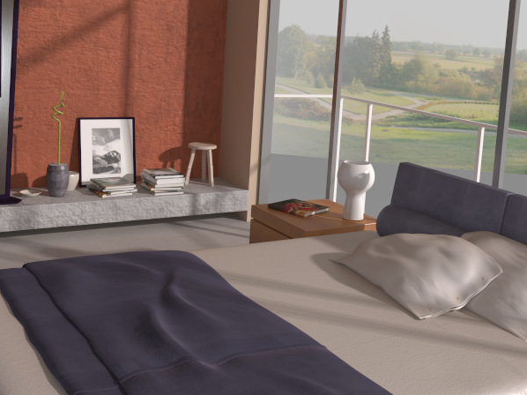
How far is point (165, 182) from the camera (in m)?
6.32
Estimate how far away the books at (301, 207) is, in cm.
478.7
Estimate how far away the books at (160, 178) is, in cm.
633.2
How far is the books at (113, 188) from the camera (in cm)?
612.5
